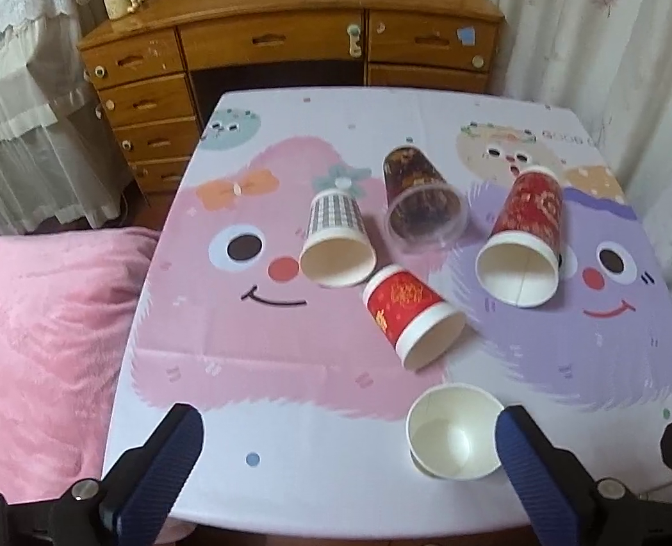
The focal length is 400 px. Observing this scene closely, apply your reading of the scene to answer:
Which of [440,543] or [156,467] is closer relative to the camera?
[156,467]

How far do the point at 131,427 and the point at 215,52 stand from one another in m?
0.972

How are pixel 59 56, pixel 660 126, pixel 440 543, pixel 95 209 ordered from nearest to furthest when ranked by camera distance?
pixel 660 126 < pixel 440 543 < pixel 59 56 < pixel 95 209

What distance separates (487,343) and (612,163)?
1.458ft

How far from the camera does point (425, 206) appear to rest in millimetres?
475

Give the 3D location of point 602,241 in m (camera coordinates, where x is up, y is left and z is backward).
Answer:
(0.048, -0.363, -0.450)

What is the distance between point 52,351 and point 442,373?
0.594m

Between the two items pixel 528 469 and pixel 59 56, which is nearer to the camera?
pixel 528 469

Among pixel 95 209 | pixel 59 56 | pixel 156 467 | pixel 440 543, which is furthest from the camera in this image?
pixel 95 209

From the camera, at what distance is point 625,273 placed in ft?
1.369

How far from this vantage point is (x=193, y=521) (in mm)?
288

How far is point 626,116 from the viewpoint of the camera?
1.554 feet

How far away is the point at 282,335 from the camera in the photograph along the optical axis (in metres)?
0.391

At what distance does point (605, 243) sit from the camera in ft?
1.465

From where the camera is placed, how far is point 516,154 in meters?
0.550

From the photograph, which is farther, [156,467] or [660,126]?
[660,126]

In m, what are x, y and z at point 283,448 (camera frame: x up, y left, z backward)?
(-0.156, 0.048, -0.326)

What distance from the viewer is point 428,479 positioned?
30.5 cm

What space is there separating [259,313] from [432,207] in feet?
0.786

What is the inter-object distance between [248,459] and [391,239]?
0.271 metres

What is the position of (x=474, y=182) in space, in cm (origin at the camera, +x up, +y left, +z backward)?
(12.6, -18.9, -51.0)

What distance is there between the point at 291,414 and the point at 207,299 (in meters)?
0.160

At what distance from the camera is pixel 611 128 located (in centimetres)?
52.0
